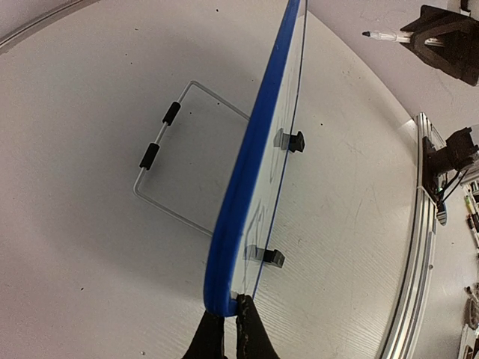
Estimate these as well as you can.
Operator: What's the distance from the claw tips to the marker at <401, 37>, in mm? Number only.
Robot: 229
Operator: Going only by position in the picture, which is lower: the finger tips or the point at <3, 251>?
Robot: the finger tips
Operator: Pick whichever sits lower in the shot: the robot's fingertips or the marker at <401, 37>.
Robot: the robot's fingertips
